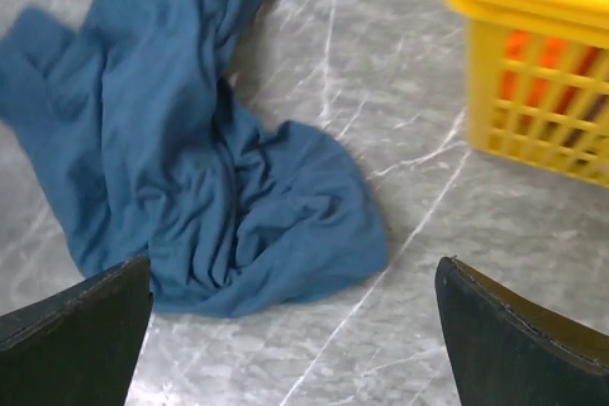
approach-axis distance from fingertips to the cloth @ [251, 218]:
16.3 centimetres
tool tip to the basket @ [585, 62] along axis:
10.3 centimetres
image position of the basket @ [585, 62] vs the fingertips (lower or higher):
Higher
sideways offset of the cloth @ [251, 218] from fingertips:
Left 4.2 centimetres
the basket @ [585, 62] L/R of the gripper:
Right
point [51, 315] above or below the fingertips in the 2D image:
Below
